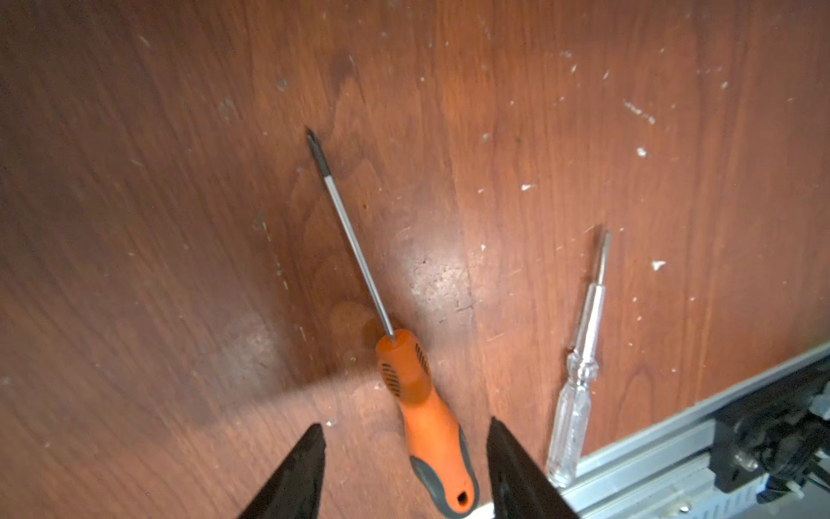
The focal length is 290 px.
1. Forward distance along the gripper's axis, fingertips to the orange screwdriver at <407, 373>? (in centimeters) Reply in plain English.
Moving straight along its axis, the tool tip reaches the level of the orange screwdriver at <407, 373> after 2.2 cm.
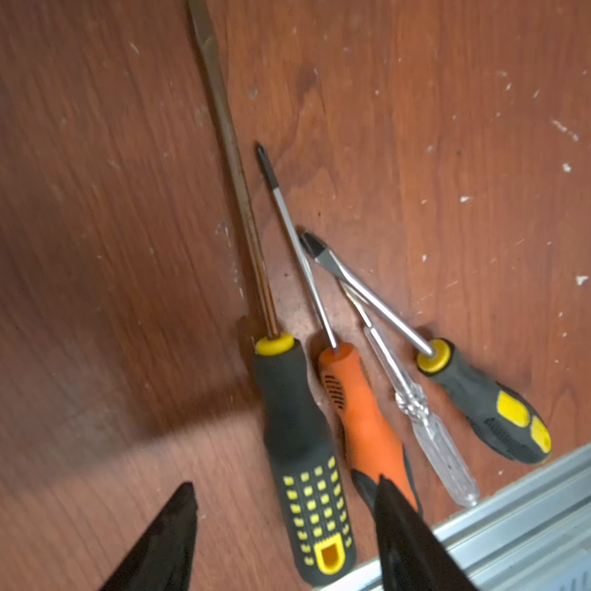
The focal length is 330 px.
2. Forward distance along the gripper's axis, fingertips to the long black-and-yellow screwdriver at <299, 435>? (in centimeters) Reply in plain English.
Moving straight along its axis, the tool tip reaches the level of the long black-and-yellow screwdriver at <299, 435> after 2.4 cm.
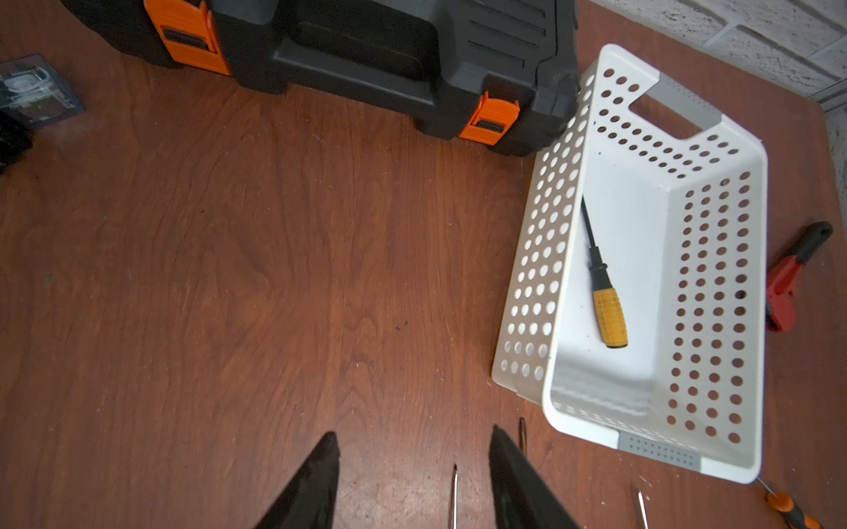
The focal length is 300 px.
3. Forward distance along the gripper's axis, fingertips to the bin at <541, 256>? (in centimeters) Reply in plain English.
Moving straight along its axis, the tool tip reaches the level of the bin at <541, 256> after 16.3 cm.
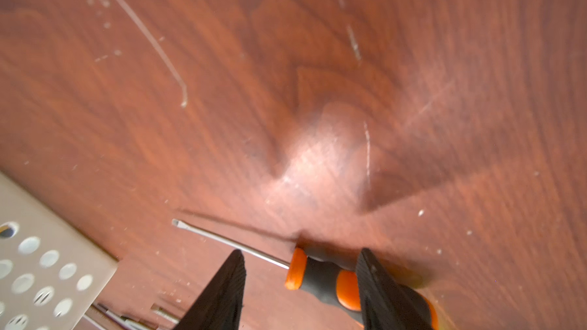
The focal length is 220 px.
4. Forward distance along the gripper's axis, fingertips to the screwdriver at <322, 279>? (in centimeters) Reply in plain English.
Moving straight along its axis, the tool tip reaches the level of the screwdriver at <322, 279> after 0.6 cm.
